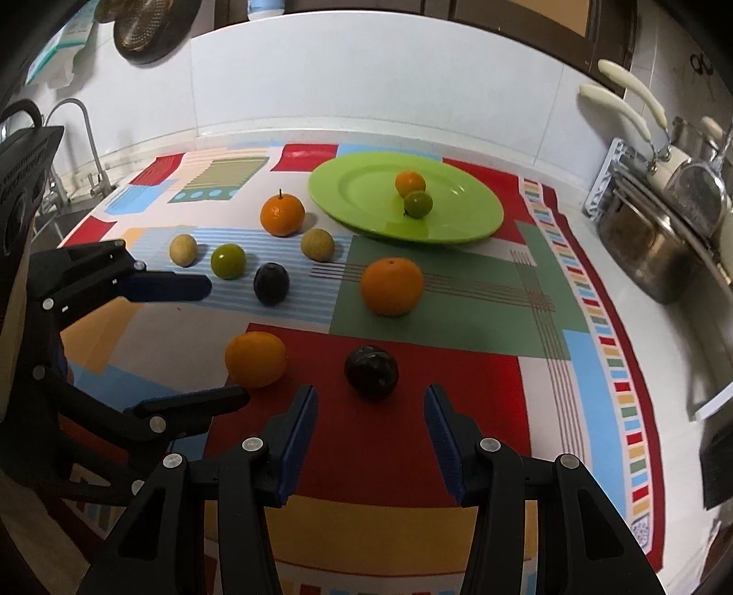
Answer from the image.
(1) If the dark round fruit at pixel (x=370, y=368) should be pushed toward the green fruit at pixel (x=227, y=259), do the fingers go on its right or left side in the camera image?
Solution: right
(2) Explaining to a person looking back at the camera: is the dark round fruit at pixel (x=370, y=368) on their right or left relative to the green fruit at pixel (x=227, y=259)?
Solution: left
